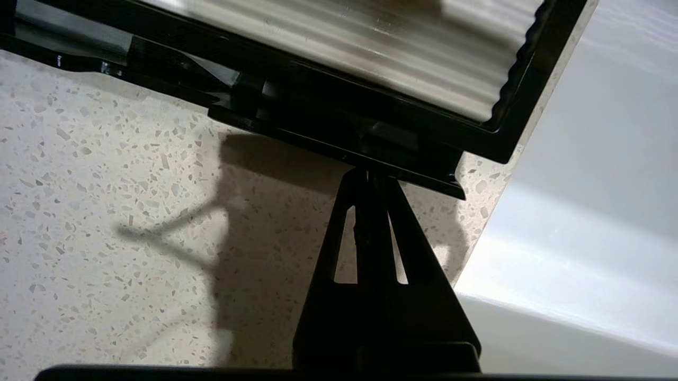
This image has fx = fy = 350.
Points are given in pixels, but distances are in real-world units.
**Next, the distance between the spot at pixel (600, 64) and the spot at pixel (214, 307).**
0.355 meters

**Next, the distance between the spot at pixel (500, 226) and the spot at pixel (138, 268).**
0.299 meters

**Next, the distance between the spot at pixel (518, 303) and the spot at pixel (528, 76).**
0.315 meters

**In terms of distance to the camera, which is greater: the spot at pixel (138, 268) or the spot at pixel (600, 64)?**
the spot at pixel (600, 64)

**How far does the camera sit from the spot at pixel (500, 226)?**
0.329 meters

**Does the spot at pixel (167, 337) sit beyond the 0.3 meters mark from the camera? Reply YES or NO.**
NO

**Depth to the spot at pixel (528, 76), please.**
0.091 meters

